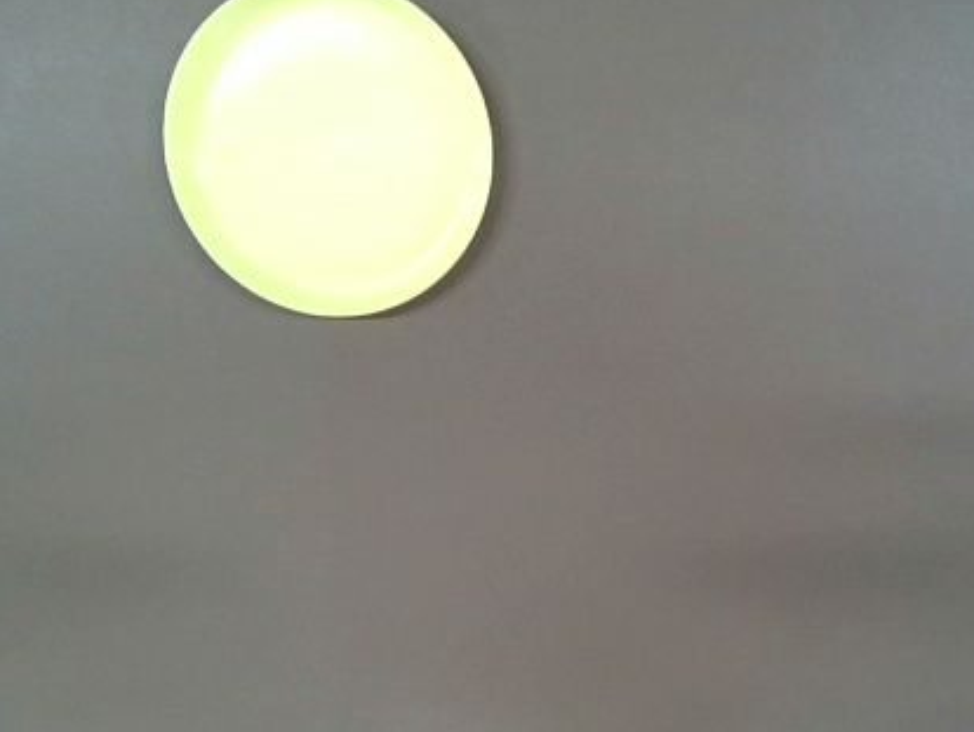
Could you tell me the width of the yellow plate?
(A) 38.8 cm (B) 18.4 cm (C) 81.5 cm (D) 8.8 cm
(B) 18.4 cm
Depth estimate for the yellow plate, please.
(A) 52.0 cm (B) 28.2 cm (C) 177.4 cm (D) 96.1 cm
(A) 52.0 cm
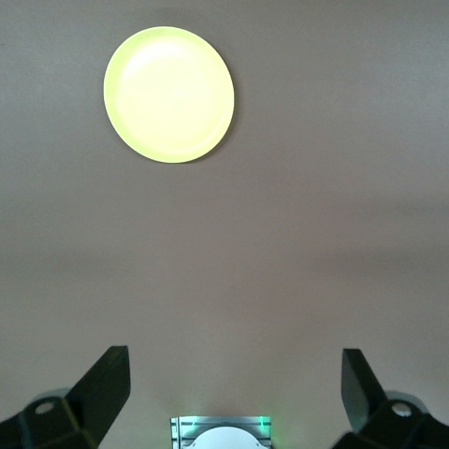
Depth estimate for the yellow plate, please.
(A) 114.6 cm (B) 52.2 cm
(B) 52.2 cm
